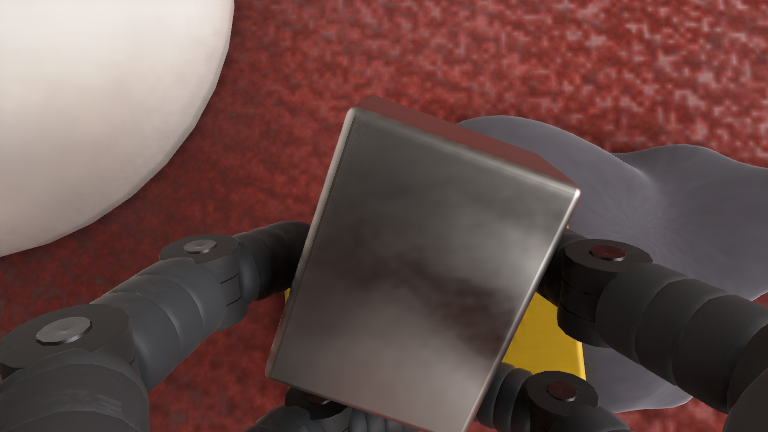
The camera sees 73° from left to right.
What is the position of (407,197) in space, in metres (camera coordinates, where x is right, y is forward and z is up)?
(0.004, 0.094, 0.003)

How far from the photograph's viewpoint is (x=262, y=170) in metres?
0.19

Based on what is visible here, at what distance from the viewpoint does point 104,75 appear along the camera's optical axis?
0.14m

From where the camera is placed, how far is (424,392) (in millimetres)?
105

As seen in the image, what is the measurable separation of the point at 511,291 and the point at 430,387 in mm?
26

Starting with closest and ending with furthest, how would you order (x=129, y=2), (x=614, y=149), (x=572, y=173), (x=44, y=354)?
(x=44, y=354) < (x=129, y=2) < (x=572, y=173) < (x=614, y=149)

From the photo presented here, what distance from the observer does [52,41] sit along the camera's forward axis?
0.388ft

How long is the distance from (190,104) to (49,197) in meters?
0.05

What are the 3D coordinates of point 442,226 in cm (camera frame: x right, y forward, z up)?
(1.1, 9.5, -0.2)

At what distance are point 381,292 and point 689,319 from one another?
0.05m

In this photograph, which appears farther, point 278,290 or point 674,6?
point 674,6

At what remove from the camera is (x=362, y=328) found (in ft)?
0.34

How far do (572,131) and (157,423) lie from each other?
17.8 centimetres

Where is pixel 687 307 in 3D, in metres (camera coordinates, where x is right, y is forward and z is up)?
(0.048, 0.082, -0.015)

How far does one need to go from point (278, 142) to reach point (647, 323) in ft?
0.47

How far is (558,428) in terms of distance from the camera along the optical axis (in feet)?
0.36

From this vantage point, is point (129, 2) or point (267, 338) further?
point (267, 338)

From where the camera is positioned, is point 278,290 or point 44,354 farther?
point 278,290

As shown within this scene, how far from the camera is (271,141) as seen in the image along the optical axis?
19.2 cm

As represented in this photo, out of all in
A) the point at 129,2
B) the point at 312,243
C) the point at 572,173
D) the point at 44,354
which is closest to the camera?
the point at 44,354

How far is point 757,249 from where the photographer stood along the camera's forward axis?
0.15 m

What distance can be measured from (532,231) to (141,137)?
0.430ft

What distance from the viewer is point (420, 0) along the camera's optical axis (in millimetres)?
200
